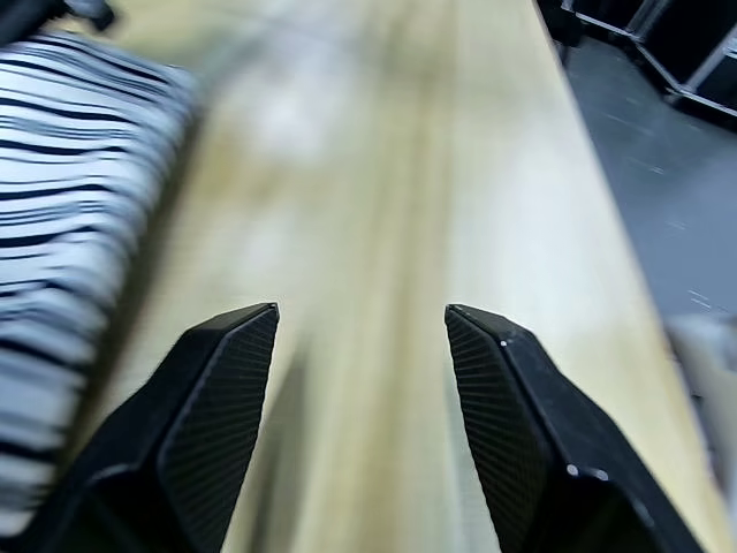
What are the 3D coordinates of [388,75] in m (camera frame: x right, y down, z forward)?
(0.013, -0.167, 0.265)

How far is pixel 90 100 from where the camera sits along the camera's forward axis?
0.495 feet

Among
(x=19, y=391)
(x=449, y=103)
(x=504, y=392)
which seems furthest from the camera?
(x=449, y=103)

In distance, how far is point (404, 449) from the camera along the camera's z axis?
0.370 feet

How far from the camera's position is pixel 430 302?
5.90 inches

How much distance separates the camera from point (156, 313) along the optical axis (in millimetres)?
118

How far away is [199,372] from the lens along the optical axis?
60mm

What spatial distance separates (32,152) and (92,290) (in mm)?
70

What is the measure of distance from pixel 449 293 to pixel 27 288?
146 millimetres

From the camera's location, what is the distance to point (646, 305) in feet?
0.60

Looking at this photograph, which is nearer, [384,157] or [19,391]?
[19,391]

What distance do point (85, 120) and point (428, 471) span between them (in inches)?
7.60

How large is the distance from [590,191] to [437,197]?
12.0 cm

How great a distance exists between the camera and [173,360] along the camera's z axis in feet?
0.21

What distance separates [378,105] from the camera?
0.772 feet

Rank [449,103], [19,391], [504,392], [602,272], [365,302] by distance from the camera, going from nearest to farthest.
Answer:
[504,392] → [19,391] → [365,302] → [602,272] → [449,103]

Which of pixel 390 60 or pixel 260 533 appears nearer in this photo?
pixel 260 533

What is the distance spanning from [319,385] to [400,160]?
143mm

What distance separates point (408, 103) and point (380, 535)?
25.3 cm

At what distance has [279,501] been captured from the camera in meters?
0.10

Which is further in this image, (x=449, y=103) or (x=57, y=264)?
(x=449, y=103)

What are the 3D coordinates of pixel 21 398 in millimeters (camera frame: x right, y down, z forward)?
(-90, 26, 88)

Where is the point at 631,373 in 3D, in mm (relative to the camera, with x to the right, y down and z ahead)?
(114, 34, 153)
